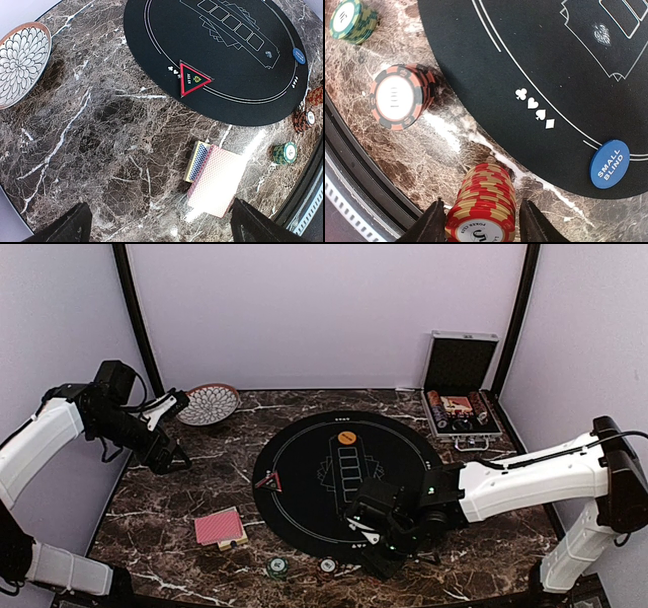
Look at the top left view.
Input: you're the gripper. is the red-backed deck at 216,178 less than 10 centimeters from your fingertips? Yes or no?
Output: no
